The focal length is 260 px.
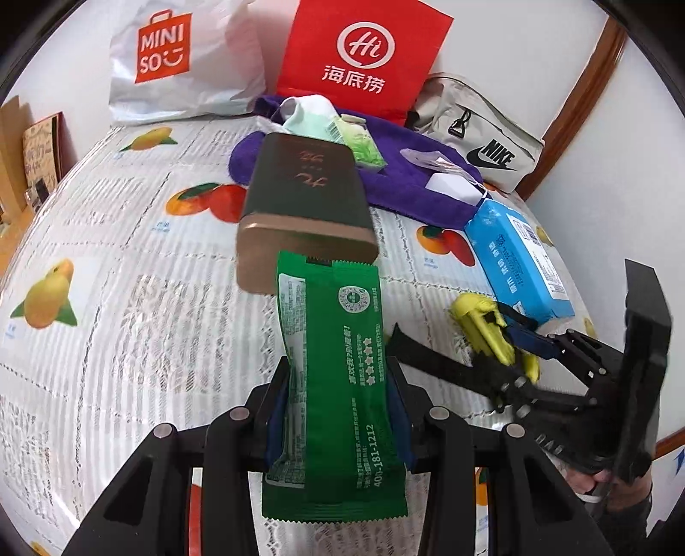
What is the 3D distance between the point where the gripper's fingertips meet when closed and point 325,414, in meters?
0.038

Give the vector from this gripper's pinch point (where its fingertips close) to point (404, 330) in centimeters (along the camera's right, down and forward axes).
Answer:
(5.0, -0.9, 6.3)

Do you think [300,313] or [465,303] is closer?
[300,313]

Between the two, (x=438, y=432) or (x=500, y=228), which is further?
(x=500, y=228)

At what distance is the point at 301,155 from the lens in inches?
6.61

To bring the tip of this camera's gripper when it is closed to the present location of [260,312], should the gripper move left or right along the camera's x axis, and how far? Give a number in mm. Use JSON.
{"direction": "left", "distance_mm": 50}

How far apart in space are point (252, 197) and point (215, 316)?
76 millimetres

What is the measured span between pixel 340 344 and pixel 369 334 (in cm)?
1.4

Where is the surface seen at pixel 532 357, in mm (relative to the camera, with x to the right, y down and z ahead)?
(175, 55, 186)

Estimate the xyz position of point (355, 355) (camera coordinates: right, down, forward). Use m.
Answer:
(0.007, 0.025, 0.111)

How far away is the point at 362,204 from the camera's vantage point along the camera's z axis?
15.7 centimetres

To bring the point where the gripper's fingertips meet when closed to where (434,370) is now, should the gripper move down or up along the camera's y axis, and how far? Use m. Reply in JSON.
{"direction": "down", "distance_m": 0.020}

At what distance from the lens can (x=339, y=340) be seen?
113 millimetres

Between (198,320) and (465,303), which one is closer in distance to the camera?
(198,320)

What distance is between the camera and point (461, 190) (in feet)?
0.937

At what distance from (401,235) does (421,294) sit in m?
0.068

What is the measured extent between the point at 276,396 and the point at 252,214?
0.295 ft

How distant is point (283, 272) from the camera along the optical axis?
123 millimetres

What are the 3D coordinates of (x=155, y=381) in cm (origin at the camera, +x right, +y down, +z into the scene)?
(-10.5, 4.8, 11.9)

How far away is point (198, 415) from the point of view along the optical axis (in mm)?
119

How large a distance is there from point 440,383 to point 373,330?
9.7 cm

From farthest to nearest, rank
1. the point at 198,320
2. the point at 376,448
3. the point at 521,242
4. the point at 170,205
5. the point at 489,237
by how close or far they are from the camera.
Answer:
the point at 489,237 → the point at 521,242 → the point at 170,205 → the point at 198,320 → the point at 376,448

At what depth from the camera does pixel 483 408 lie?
0.576 ft

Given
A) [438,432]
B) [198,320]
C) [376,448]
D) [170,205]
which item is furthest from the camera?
[170,205]

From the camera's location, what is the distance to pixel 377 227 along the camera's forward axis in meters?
0.248

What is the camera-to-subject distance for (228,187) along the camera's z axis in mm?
215

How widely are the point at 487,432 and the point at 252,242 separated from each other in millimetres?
136
